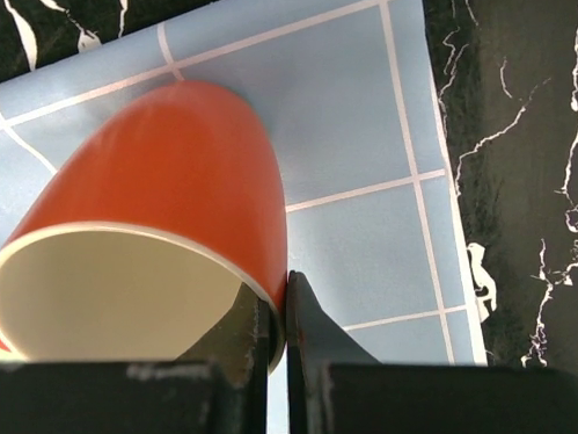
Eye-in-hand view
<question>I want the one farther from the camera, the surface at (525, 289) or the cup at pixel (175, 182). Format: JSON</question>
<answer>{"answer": "surface at (525, 289)"}</answer>
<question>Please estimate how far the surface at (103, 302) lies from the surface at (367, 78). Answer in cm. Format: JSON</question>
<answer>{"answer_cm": 13.2}</answer>
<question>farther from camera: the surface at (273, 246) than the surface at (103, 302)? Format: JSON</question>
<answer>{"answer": false}</answer>
